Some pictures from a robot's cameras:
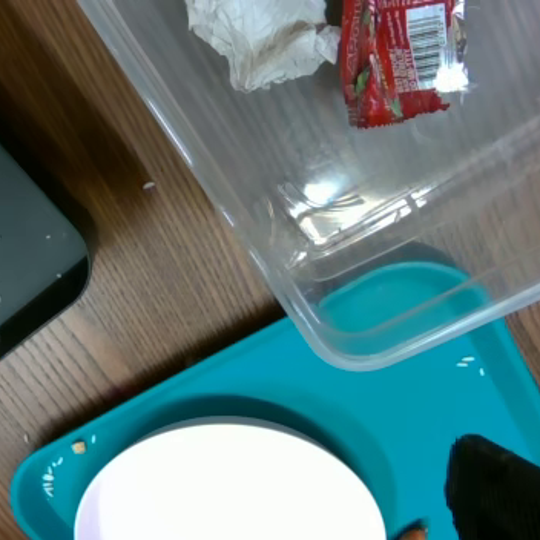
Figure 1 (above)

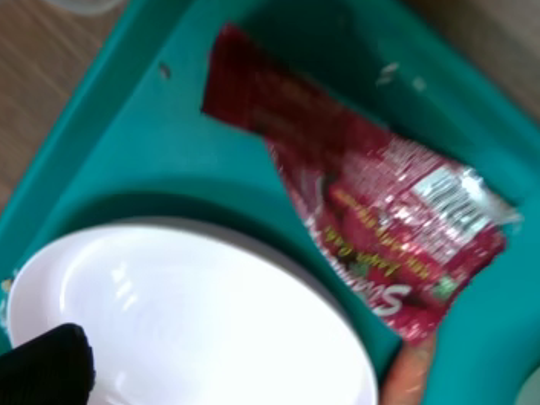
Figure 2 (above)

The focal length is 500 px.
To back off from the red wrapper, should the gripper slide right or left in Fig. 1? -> left
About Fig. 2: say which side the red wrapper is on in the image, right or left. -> right
